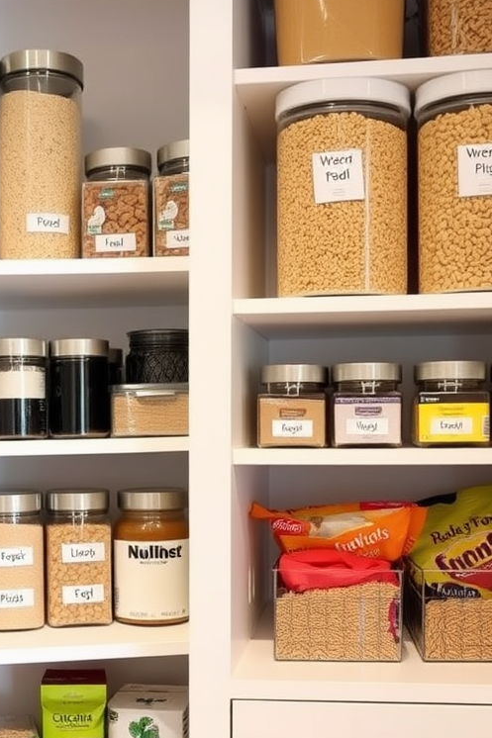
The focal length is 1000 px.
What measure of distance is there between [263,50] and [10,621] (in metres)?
0.97

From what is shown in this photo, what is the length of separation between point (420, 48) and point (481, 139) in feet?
1.45

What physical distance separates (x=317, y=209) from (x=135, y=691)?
761 mm

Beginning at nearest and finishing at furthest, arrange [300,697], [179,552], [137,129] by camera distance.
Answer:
[300,697]
[179,552]
[137,129]

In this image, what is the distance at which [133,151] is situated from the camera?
145cm

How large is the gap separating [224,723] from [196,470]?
323 millimetres

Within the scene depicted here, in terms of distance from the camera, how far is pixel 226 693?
1.22 metres

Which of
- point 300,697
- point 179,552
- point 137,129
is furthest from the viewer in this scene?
point 137,129

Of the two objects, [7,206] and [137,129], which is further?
[137,129]

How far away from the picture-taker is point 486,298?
1251 mm

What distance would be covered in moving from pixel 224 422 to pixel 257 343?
1.09 ft

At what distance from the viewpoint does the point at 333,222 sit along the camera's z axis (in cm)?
128

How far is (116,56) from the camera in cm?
174

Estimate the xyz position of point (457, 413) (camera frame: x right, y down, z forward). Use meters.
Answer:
(0.27, 0.06, 1.30)

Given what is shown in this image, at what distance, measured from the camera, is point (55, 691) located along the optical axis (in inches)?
55.5

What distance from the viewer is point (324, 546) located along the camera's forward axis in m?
1.37

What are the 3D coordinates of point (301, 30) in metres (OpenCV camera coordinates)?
(0.07, -0.42, 1.35)

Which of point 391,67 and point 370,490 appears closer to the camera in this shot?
point 391,67

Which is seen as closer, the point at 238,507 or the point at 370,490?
the point at 238,507

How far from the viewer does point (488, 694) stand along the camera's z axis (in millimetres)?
1192

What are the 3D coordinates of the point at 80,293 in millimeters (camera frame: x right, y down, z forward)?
(-253, -113, 1547)

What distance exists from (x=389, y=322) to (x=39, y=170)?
0.54 meters

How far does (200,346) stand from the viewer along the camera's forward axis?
1272 mm
